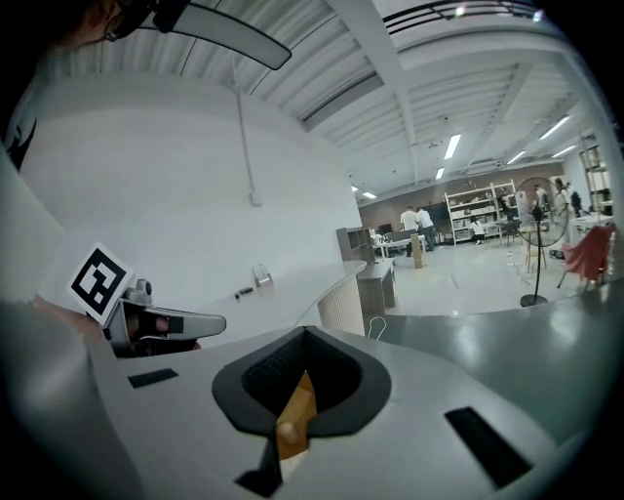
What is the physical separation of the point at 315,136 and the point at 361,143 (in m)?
1.060

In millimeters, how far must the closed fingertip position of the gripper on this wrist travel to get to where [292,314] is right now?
328

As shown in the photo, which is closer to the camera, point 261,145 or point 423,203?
point 261,145

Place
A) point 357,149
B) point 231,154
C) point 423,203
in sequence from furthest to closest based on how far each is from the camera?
point 423,203 → point 357,149 → point 231,154

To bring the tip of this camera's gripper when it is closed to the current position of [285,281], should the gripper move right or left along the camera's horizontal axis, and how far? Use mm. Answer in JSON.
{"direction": "left", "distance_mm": 140}

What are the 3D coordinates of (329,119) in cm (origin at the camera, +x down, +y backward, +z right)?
(-162.0, -144.9, 23.4)

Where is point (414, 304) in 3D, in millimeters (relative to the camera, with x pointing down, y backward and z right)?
(703, -1643, 1385)

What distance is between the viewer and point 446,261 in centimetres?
262.4

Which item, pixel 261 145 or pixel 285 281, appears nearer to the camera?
pixel 285 281

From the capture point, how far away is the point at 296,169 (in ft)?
4.269

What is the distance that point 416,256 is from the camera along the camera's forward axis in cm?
289.9

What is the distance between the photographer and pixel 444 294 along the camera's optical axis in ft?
5.138

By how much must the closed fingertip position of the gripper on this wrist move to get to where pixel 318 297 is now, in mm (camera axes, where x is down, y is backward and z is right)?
(106, -386, 35)

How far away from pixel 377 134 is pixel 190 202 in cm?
282.9

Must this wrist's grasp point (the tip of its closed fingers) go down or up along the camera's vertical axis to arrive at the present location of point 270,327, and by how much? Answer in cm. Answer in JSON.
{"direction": "down", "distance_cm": 14.6}

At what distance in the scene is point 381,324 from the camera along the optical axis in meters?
1.244

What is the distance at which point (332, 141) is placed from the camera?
2.087 meters

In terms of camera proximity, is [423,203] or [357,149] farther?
[423,203]

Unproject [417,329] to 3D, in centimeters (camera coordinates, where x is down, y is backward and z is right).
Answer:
(67.0, -100.1, 91.8)

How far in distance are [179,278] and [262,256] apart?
1.607ft

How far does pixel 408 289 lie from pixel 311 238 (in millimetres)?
1915

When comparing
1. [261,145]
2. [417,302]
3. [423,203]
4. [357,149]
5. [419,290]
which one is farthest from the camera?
[423,203]

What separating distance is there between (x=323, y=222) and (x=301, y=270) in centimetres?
61.9

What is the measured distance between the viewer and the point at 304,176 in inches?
53.91

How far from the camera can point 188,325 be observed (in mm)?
133

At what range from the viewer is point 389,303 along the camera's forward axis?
1840 mm

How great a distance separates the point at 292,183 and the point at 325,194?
1.654ft
